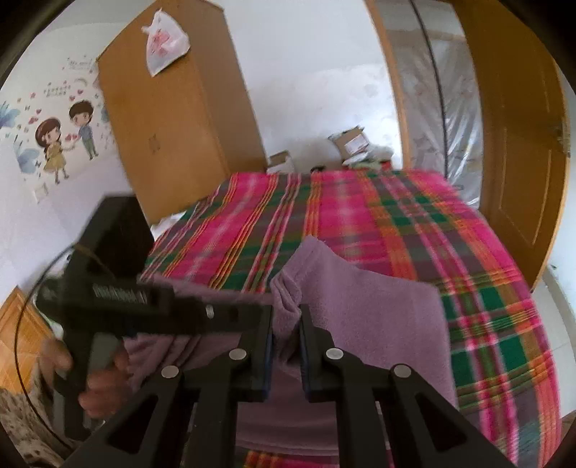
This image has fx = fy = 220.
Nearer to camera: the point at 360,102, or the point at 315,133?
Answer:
point at 360,102
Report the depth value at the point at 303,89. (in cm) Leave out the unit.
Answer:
114.4
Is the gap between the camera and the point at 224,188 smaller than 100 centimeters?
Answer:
yes
